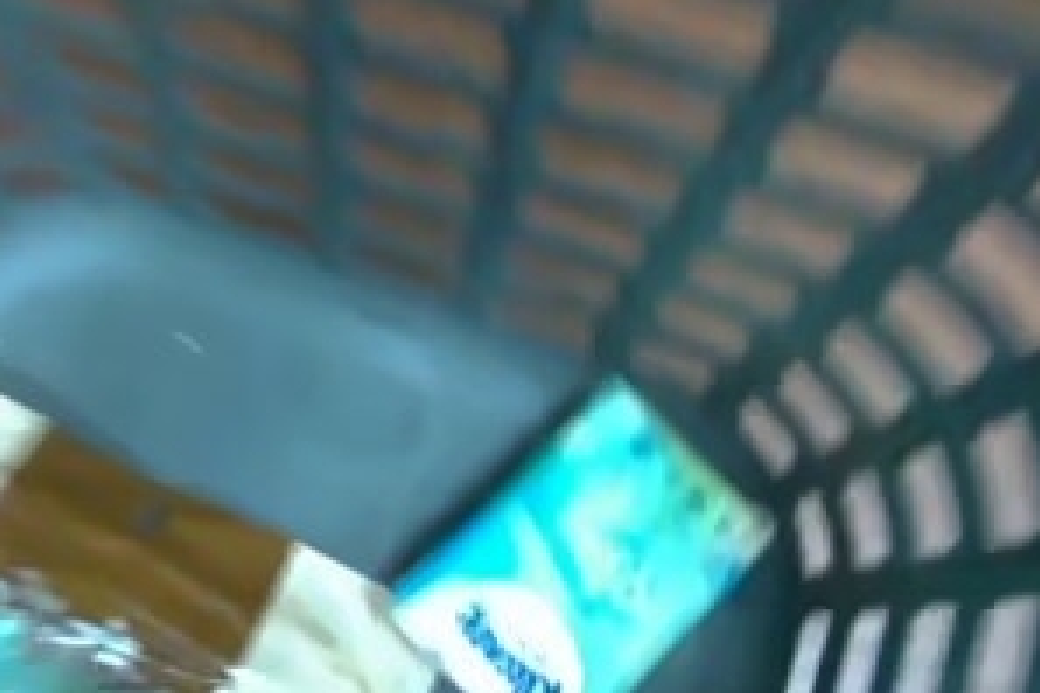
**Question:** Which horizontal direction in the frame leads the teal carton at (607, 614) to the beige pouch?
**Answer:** Left.

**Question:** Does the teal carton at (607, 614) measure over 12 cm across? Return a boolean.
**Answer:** False

